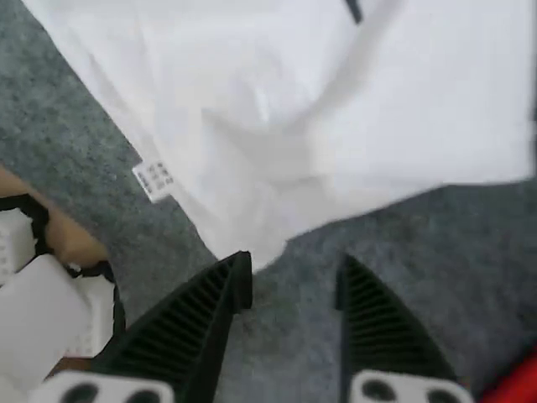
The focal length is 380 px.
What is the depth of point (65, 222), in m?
0.200
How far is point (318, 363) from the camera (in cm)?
19.8
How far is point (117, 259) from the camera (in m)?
0.200
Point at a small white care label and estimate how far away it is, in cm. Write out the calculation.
Location: (153, 176)
Endpoints: (144, 162), (166, 196)
Span in pixels = sqrt((166 - 144)^2 + (196 - 162)^2) = 40 px
True span: about 1.8 cm
Depth = focal length * true span / span in pixels = 380 * 1.8 / 40 = 17.1 cm
